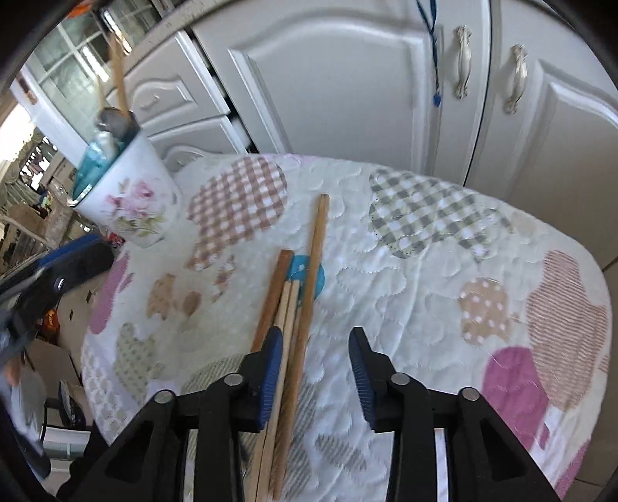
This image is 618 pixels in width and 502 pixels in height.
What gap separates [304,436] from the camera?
0.416 feet

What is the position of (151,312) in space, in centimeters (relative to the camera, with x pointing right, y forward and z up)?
(-16.0, 19.8, -3.8)

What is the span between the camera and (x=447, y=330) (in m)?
0.13

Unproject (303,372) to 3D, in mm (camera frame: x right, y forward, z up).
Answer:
(-5, 146, -64)

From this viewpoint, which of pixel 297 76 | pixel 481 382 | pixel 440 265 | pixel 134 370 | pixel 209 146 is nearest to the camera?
pixel 481 382

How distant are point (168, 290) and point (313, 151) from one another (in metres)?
0.38

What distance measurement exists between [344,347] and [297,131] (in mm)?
406

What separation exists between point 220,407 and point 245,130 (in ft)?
1.77

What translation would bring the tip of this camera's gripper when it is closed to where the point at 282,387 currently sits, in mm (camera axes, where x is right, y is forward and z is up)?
(-20, 11, -36)

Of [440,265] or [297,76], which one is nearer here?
[440,265]

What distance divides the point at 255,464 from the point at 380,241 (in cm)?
18.4

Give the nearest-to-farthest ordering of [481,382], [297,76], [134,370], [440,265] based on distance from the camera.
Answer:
[481,382] → [440,265] → [134,370] → [297,76]

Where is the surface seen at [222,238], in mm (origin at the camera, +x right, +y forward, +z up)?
(-84, 212, 34)

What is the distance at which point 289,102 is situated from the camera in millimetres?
331

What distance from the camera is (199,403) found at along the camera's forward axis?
6.9 cm

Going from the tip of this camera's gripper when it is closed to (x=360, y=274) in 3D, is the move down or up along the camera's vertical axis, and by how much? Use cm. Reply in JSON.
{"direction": "up", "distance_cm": 3.6}

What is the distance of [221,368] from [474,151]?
423mm

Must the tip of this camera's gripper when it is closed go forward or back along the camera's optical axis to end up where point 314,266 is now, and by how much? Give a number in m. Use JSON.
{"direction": "forward", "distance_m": 0.042}

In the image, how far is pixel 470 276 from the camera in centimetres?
14.2

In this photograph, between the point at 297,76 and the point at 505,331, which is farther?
the point at 297,76

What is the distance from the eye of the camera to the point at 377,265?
0.16 m

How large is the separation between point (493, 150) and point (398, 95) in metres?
0.16

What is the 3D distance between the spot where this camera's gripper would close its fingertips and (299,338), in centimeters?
2.7

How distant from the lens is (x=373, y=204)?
7.23 inches

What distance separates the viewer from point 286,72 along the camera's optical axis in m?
0.27

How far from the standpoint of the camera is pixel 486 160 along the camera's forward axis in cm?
26.6

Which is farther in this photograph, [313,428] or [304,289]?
[304,289]
